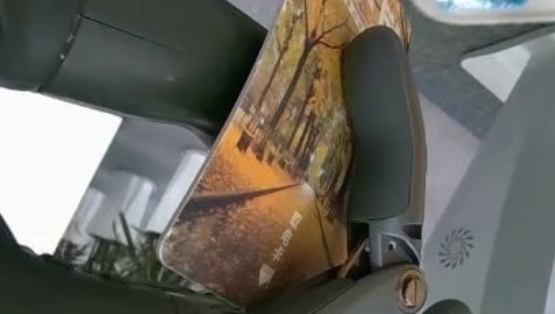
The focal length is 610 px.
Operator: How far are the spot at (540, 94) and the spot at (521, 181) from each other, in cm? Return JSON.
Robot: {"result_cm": 21.0}
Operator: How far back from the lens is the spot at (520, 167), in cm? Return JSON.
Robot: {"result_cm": 122.1}
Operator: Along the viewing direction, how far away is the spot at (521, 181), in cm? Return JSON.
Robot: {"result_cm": 121.7}
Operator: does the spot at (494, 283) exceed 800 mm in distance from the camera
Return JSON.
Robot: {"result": true}
